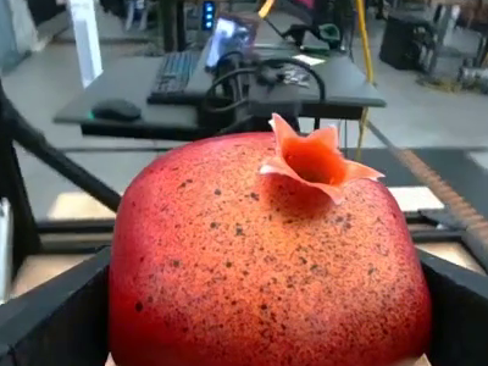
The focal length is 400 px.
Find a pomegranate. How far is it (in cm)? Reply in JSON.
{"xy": [262, 265], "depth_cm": 7.5}
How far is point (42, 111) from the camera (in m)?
3.123
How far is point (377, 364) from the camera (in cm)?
7.7
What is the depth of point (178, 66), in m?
1.177
